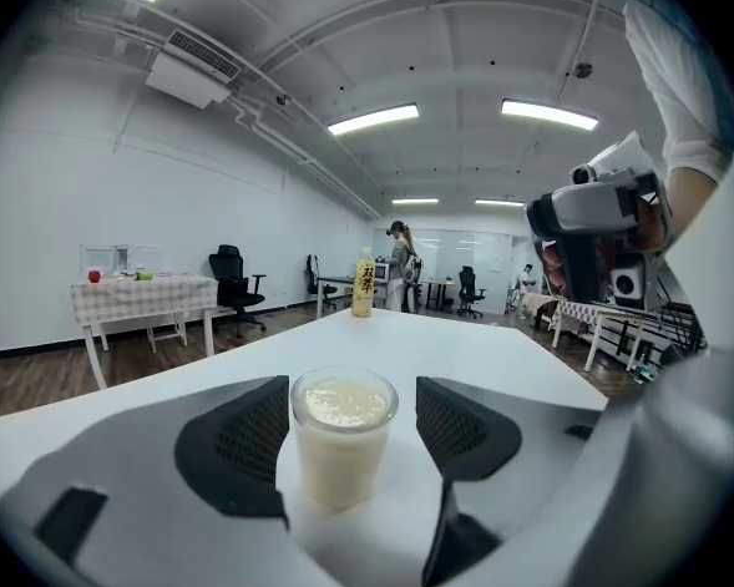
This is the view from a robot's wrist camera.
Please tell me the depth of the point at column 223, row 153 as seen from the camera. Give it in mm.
1811 mm
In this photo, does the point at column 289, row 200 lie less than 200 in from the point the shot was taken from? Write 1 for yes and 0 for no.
1
